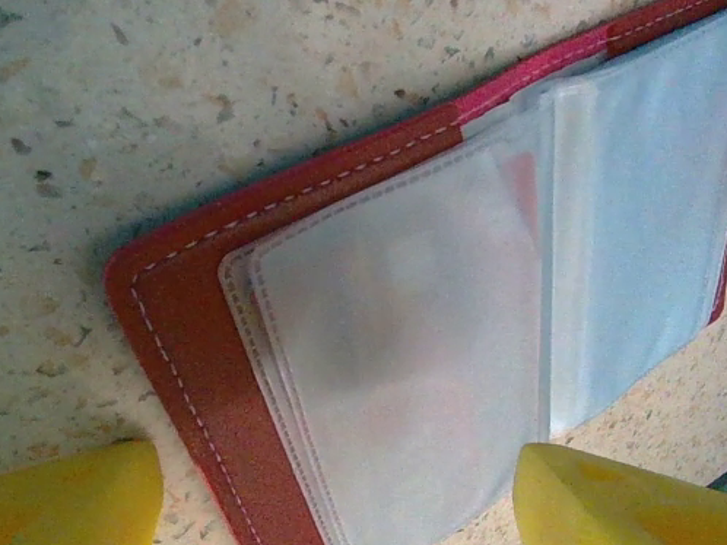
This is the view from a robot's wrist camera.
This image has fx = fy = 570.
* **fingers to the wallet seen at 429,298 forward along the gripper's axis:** 1.7 centimetres
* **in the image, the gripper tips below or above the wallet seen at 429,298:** Below
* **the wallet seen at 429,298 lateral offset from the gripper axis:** Right 1.6 centimetres
